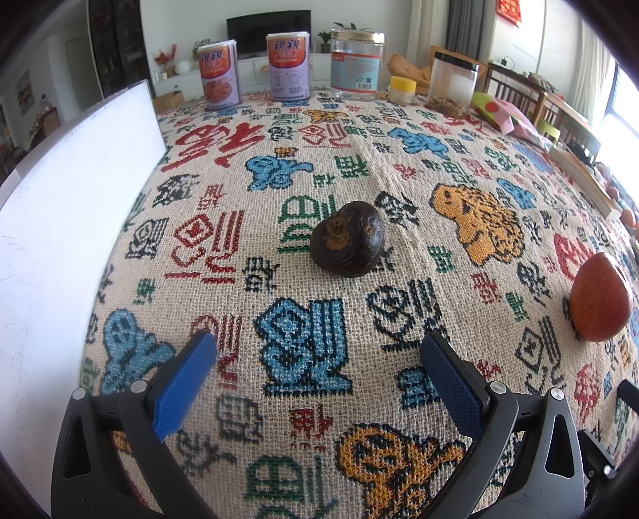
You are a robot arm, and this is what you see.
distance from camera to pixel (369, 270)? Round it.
13 cm
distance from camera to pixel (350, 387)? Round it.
10 cm
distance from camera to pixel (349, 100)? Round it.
33 cm
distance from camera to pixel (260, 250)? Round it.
15 cm
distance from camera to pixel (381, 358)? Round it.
11 cm
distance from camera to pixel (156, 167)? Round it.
22 cm
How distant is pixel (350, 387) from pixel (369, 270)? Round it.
6 cm
